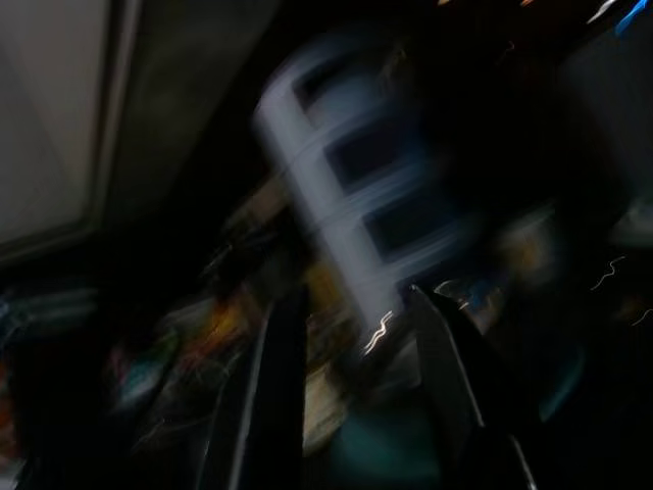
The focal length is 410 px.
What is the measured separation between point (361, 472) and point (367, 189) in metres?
0.385

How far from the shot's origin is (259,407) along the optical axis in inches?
2.70

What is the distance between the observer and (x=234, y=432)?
0.218 feet

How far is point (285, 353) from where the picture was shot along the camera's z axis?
0.079 metres

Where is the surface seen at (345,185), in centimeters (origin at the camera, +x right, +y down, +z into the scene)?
(2.6, -7.8, 61.7)

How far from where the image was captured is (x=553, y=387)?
0.284 metres

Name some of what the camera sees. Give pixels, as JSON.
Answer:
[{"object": "tiered rack", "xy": [356, 193]}]

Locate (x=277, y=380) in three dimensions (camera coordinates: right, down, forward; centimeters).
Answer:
(-0.9, 2.6, 7.4)

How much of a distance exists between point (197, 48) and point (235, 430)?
0.939 m

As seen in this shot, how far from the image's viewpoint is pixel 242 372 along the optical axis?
0.248 feet

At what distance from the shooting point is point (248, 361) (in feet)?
0.252

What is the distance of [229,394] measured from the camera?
2.89 inches

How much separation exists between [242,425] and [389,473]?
0.286 meters

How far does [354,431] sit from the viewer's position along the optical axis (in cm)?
36.2

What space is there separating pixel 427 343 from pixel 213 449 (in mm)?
49
